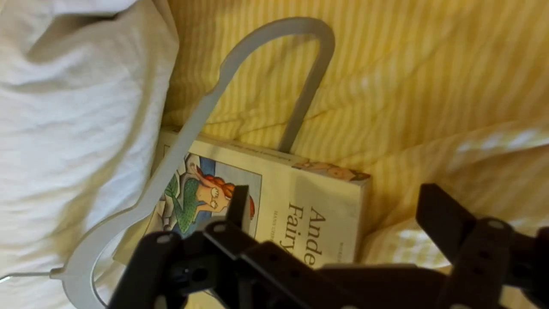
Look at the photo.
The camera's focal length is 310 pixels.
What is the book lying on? The book is lying on yellow striped fabric.
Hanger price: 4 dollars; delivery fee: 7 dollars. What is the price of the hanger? The hanger costs 4 dollars.
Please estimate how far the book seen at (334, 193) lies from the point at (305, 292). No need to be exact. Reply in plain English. In the real scene, the book seen at (334, 193) and the point at (305, 292) are separated by 12 centimeters, point to point.
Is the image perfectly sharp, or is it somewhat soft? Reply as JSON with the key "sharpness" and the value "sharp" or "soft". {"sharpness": "soft"}
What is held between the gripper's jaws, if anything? Nothing between the jaws
